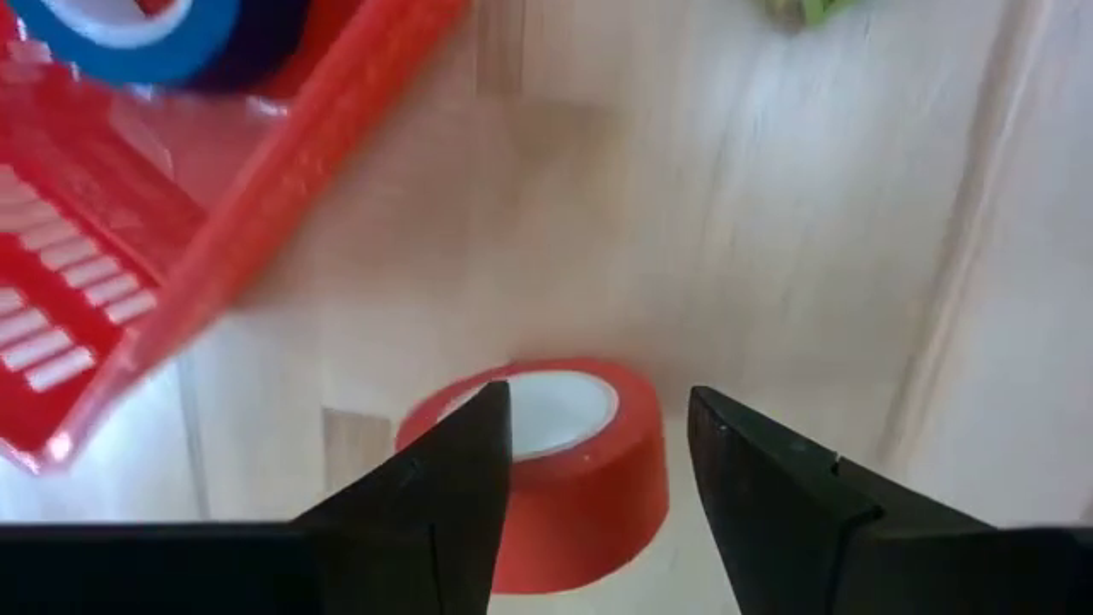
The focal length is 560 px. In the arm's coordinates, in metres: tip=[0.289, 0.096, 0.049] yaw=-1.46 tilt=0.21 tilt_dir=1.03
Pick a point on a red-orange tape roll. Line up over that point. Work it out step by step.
Red-orange tape roll: at (590, 470)
Where the gripper would land: (615, 349)
Offset right in the image ≈ -0.001 m
Offset up in the image ≈ -0.011 m
Image right, in the arm's axes = (cos(yaw), sin(yaw)) = (cos(-1.46), sin(-1.46)) = (0.111, -0.994)
Image up, in the arm's axes = (-sin(yaw), cos(yaw)) = (0.994, 0.111)
Move = offset right × image right + offset up × image up = -0.001 × (0.111, -0.994) + (-0.011) × (0.994, 0.111) = (-0.011, 0.000) m
Target = tip + move = (0.289, 0.096) + (-0.011, 0.000) = (0.278, 0.096) m
Length of the move = √((-0.011)² + 0.000²) = 0.011 m
Lined up to begin with (within 0.02 m)? 0.011 < 0.02, so yes
